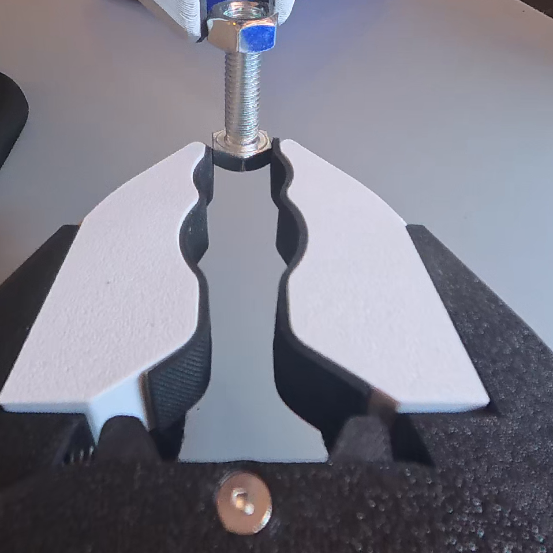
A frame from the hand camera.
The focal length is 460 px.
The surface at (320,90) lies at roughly 28.9 cm from the camera.
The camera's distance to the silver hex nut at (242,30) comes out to 9.6 cm.
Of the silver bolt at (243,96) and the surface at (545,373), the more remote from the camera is the silver bolt at (243,96).
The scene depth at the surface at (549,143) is 26.9 cm.
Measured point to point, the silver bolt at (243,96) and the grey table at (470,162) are 18.8 cm apart.
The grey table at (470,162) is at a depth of 25.9 cm.
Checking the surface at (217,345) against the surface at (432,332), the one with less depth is the surface at (432,332).
